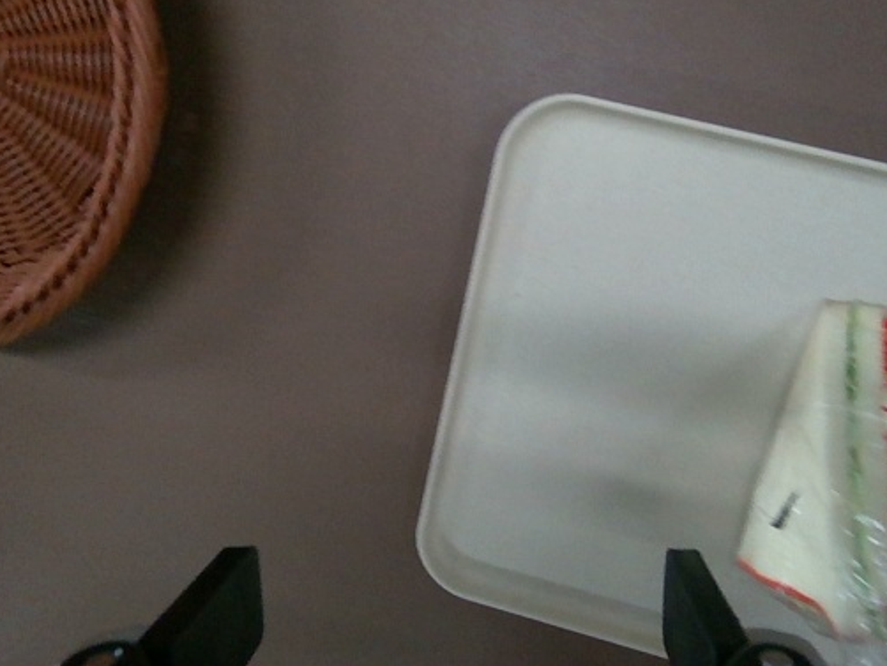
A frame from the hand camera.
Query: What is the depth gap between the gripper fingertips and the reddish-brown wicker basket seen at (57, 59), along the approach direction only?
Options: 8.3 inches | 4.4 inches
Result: 8.3 inches
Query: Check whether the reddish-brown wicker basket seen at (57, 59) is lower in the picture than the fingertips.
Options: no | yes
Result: no
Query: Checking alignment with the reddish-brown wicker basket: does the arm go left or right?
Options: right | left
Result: left
